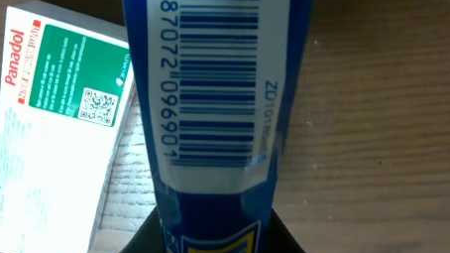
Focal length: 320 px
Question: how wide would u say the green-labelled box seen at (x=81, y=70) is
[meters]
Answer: 0.033 meters

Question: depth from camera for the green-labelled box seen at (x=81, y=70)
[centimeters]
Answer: 12.3 centimeters

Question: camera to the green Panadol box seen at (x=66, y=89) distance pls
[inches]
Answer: 4.9 inches

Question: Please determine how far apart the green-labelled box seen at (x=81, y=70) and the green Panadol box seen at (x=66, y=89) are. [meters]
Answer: 0.010 meters

